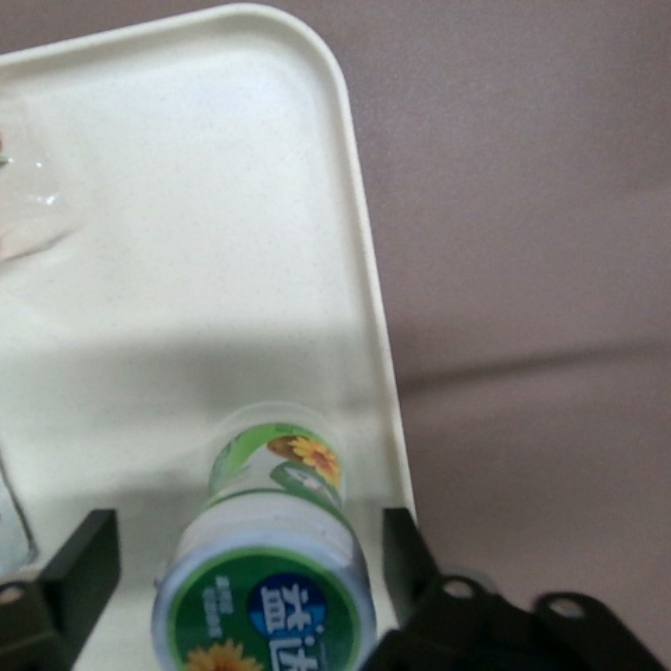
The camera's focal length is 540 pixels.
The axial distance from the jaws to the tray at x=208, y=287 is 0.05 metres.
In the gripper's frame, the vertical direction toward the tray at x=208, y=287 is up.
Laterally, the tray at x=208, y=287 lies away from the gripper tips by 0.02 metres to the left.
